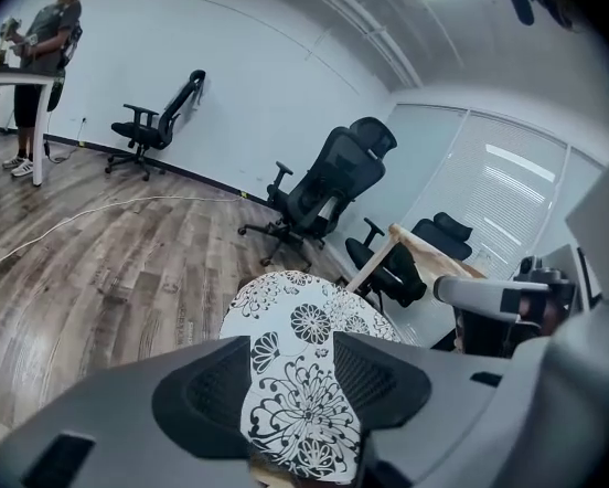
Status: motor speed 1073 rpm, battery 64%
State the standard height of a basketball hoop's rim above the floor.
10 feet (about 3.05 m)
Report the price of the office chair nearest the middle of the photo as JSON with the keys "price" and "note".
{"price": null, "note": "The price can't be told from the photo."}
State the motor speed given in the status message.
1073 rpm
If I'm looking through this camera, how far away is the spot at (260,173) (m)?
2.06
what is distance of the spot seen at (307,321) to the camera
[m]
0.29
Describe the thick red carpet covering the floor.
No red carpet; the floor is wood-look planks.
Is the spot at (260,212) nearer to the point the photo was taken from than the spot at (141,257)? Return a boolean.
False
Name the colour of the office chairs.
Black
